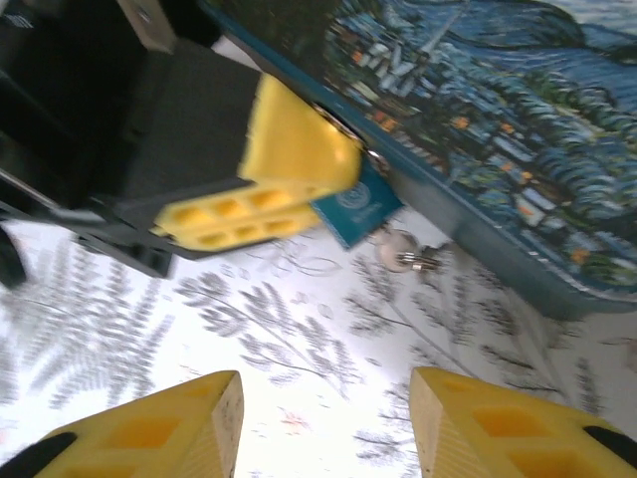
If you stretched a string from the spot at pixel (x=172, y=281) straight to the spot at pixel (x=108, y=446), how long would it be? Tell me briefly.
=> They're about 155 millimeters apart.
Along the viewing direction, how far away is the spot at pixel (x=335, y=203)? Tell me briefly.
=> Looks like 124 millimeters.
Let me know the depth of the spot at pixel (x=399, y=191). Tell me briefly.
=> Maybe 130 millimeters.
Along the viewing direction, how far away is the spot at pixel (x=460, y=338)? Tell me briefly.
=> Roughly 146 millimeters.
Find the distance between the spot at pixel (x=108, y=446) and the camera. Tell me briefly.
=> Maybe 62 millimeters.
Report the depth value at the spot at pixel (x=320, y=103). Tell me briefly.
=> The spot at pixel (x=320, y=103) sits about 112 millimeters away.
